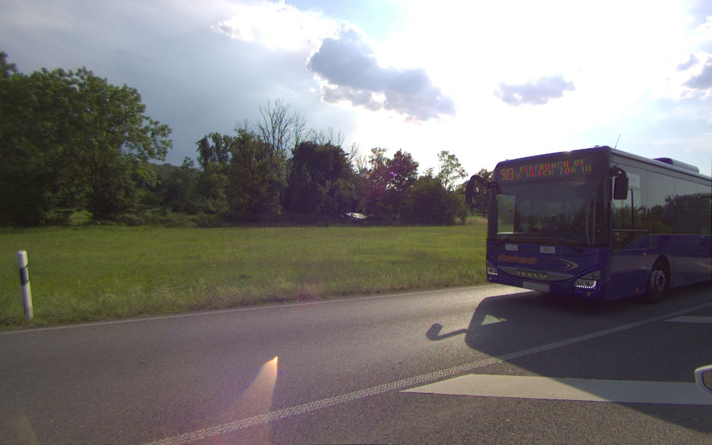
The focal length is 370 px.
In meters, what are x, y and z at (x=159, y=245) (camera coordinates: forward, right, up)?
(19.99, -10.93, -1.07)

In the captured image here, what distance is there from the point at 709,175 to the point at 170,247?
21176 mm

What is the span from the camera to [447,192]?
70068 millimetres

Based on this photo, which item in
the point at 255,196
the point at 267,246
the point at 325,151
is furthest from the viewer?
the point at 325,151

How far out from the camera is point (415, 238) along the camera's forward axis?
2939 centimetres

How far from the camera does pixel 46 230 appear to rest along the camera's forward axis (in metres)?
25.1

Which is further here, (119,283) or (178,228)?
(178,228)

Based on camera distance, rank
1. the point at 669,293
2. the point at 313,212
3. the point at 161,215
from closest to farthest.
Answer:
the point at 669,293 < the point at 161,215 < the point at 313,212

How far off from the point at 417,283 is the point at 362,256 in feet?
22.4

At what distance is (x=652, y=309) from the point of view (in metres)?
6.77

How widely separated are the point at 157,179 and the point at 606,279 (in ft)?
127

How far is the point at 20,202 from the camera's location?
94.3 ft

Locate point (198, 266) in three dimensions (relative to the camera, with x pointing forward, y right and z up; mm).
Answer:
(11438, -5016, -1245)

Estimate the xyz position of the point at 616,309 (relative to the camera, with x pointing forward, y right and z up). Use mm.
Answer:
(6622, 4676, -1477)

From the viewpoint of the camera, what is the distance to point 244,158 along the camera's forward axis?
2101 inches

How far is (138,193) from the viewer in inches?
1471

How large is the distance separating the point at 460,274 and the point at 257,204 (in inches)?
1514

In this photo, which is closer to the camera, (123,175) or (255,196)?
(123,175)

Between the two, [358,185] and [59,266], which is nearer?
[59,266]

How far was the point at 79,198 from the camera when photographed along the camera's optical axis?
109ft

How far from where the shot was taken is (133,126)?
31.5m

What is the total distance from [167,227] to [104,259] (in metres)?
19.5

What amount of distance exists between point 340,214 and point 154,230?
27.9m
